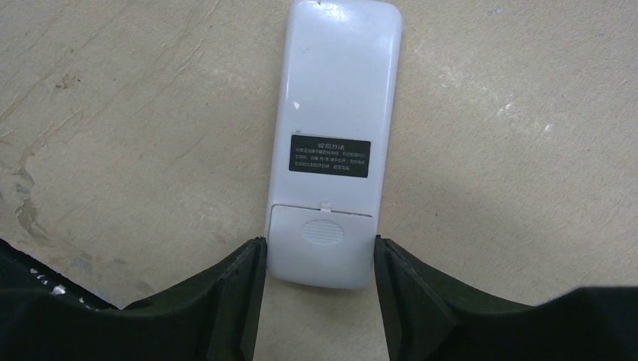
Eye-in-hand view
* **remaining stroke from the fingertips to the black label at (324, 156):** 3 centimetres
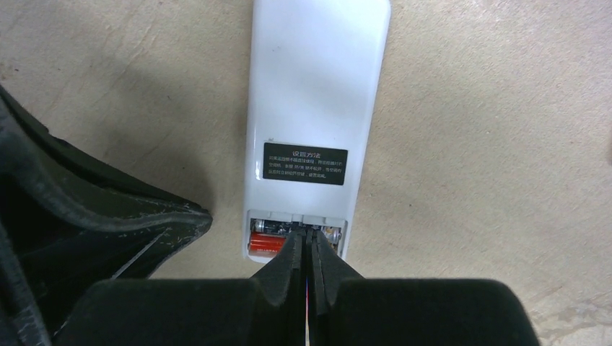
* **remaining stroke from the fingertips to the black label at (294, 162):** 2 centimetres
